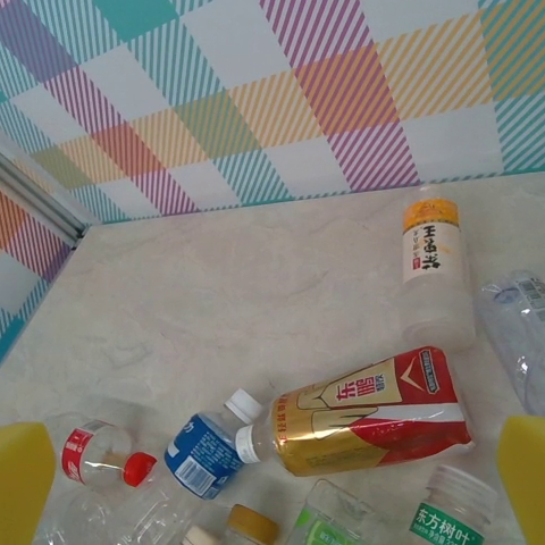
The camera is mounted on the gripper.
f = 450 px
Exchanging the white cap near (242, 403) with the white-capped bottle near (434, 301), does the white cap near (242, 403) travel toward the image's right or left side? Right.
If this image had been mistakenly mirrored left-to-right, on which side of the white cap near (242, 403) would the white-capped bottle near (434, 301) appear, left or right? Left.
